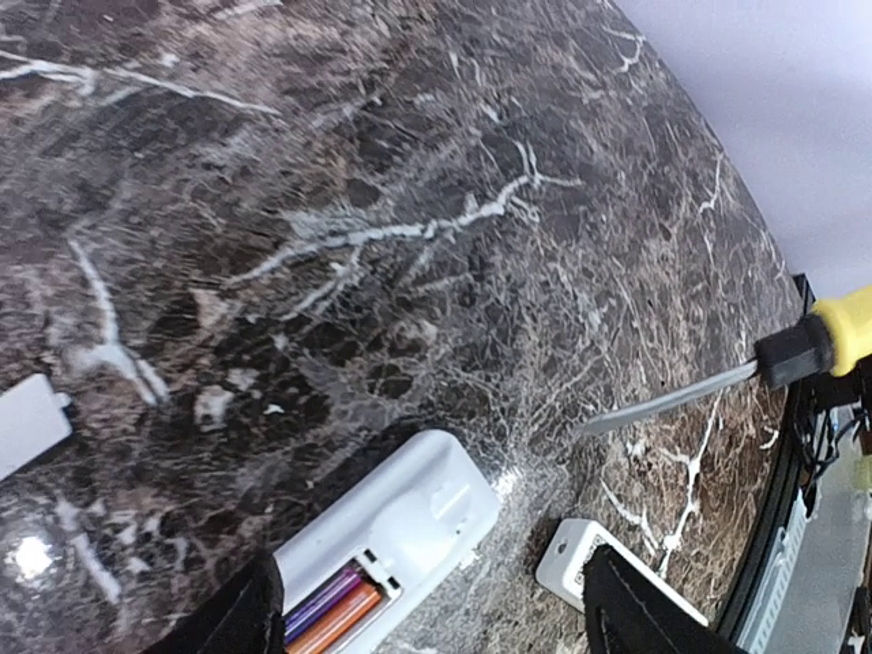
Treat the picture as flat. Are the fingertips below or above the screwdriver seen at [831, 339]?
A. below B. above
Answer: A
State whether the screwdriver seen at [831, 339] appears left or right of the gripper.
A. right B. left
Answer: A
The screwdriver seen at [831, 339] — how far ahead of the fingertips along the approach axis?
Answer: 1.0cm
